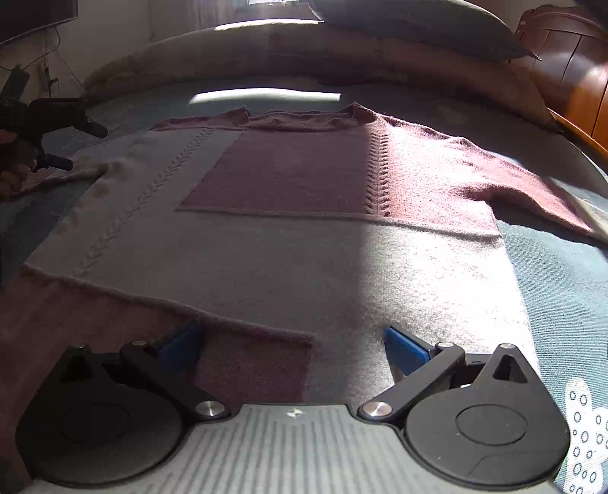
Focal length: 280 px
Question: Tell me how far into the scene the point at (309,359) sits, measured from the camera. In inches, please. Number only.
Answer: 5.4

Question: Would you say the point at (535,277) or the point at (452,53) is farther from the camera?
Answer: point at (452,53)

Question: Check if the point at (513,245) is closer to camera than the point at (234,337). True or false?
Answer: false

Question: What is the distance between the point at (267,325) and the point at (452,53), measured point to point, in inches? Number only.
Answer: 35.4

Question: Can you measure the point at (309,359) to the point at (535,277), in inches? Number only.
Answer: 7.7

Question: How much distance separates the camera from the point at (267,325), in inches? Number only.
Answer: 6.0

